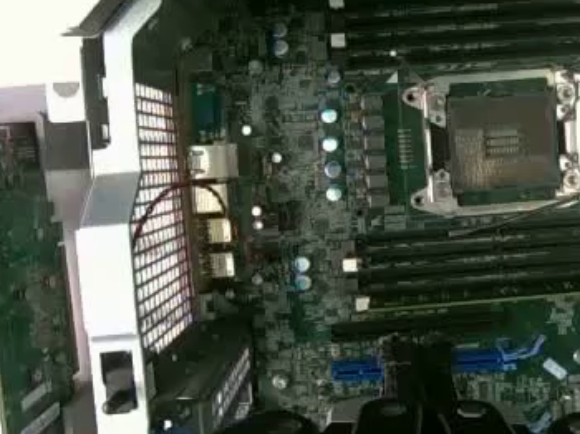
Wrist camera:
The camera sees the surface at (x=96, y=352) at a depth of 21.7 centimeters.
From the viewpoint of this photo, the surface at (x=289, y=227) is 35.2 centimeters away.
The estimated depth of the surface at (x=141, y=265) from the camera is 25.6 centimeters.
The picture puts the surface at (x=30, y=171) at a depth of 34.2 centimeters.
In this image, the depth of the surface at (x=252, y=378) is roughly 36.1 centimeters.
The 3D distance between the surface at (x=96, y=352) and the surface at (x=368, y=70) comes to 20.1 centimeters.
From the surface at (x=30, y=171) to the surface at (x=272, y=315) it is 14.2 centimeters.
